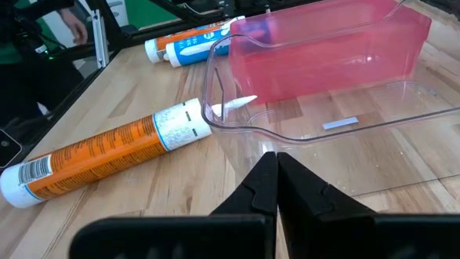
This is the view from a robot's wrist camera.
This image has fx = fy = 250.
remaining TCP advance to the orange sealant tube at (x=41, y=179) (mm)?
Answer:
Along the tool axis, the orange sealant tube at (x=41, y=179) sits beyond the tool tip by 121 millimetres.
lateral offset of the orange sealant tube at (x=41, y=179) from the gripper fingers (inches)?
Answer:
The side-to-side move that centers the gripper on the orange sealant tube at (x=41, y=179) is 8.9 inches left.
